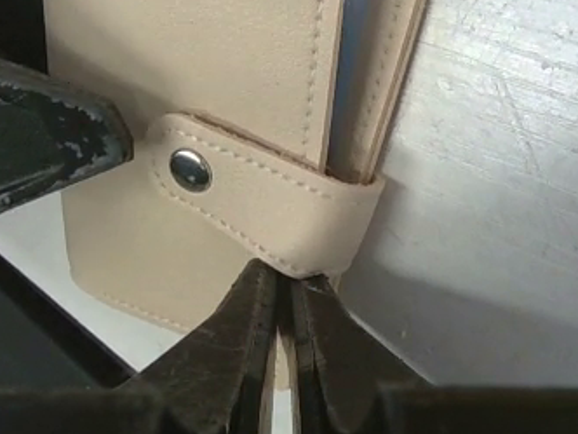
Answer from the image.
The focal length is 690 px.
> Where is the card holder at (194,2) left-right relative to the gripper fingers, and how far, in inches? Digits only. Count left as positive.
0.6
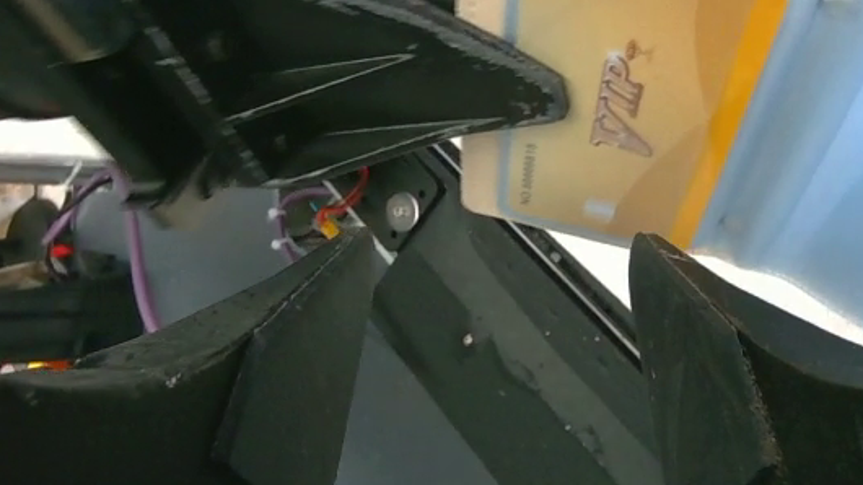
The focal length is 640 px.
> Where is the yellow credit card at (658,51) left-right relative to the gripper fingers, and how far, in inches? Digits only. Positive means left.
-1.4
